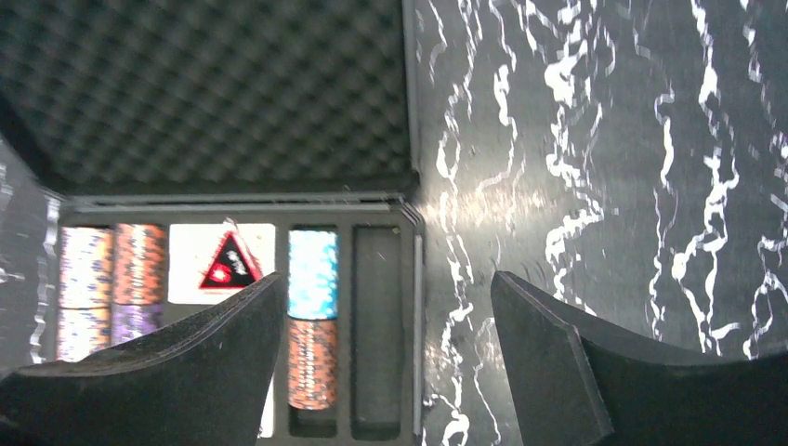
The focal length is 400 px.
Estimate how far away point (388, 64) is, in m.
0.268
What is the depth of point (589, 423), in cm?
7.5
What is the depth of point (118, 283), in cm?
34.0
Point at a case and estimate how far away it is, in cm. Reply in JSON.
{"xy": [203, 111], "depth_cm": 30.7}
